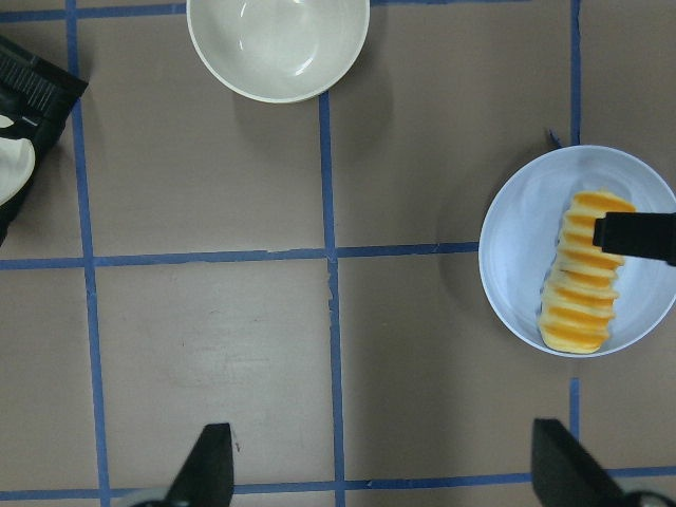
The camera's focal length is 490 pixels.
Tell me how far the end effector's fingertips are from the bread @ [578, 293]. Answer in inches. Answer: 13.8 in
